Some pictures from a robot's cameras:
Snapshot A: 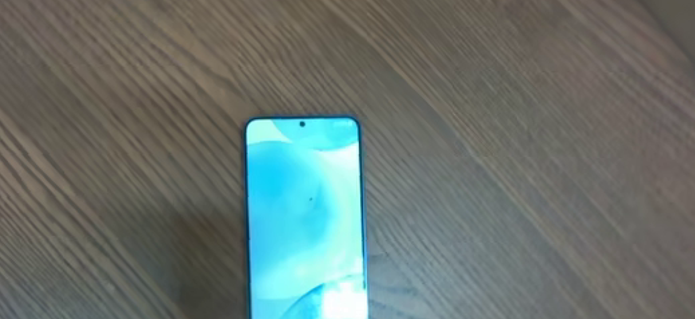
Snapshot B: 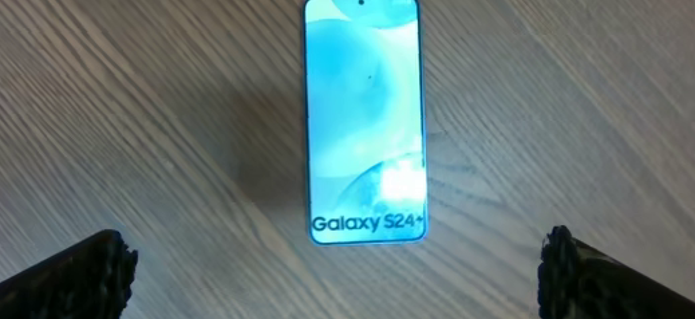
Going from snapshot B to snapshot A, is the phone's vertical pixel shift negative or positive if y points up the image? negative
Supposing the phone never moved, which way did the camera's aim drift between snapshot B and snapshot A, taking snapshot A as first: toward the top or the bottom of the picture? the bottom
